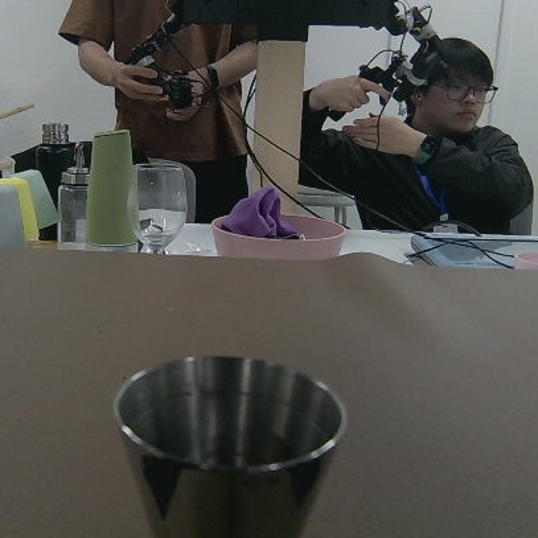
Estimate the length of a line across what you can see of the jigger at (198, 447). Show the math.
True span: about 4.1 cm
Edges: (126, 447), (333, 447)
Span in the image = 333 - 126 = 207 px
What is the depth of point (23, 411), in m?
0.35
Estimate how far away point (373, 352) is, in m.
0.45
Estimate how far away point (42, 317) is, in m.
0.50
